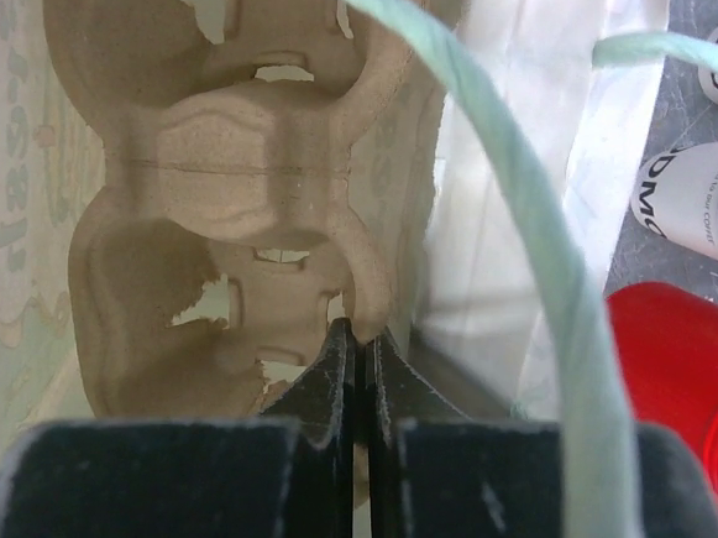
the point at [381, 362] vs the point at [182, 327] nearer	The point at [381, 362].
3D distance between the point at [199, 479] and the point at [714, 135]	42.5 centimeters.
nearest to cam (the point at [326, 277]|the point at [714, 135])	The point at [326, 277].
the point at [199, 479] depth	3.2 centimeters.
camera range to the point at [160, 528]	3.0 centimeters.
